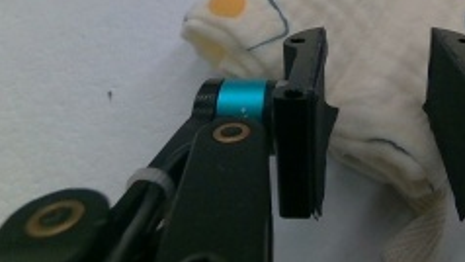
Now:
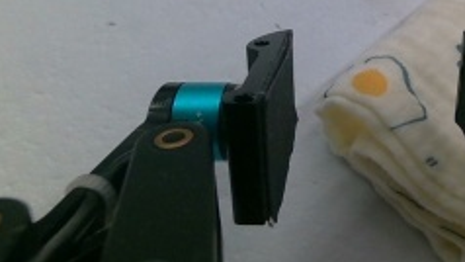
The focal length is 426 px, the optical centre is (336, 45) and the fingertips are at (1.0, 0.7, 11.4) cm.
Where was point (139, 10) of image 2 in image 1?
out of view
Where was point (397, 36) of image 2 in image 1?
out of view
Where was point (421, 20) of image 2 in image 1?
out of view
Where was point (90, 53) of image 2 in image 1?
out of view
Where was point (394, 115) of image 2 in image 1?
[252, 35]
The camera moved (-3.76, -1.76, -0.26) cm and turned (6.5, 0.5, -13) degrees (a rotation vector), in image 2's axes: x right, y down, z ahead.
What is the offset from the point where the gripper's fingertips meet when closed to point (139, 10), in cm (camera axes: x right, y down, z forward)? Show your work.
Match in image 1: out of view, so can't triangulate
Depth by eye ≈ 14.5 cm
Right of the camera = (x - centre x) * depth / focal length = (139 - 336) * 14.5 / 426 = -6.7 cm
Down from the camera = (y - centre y) * depth / focal length = (10 - 45) * 14.5 / 426 = -1.2 cm
Offset = (right, down, depth) - fingertips = (-6.7, -1.2, 14.5) - (1.0, 0.7, 11.4) = (-7.7, -1.9, 3.1) cm
If I closed now, would that point be between the fingertips? no
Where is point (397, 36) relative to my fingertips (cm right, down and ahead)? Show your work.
Match in image 1: out of view, so can't triangulate
Depth by eye ≈ 12.7 cm
Right of the camera = (x - centre x) * depth / focal length = (397 - 336) * 12.7 / 426 = 1.8 cm
Down from the camera = (y - centre y) * depth / focal length = (36 - 45) * 12.7 / 426 = -0.3 cm
Offset = (right, down, depth) - fingertips = (1.8, -0.3, 12.7) - (1.0, 0.7, 11.4) = (0.8, -1.0, 1.3) cm
If I closed now, would that point be between the fingertips? no
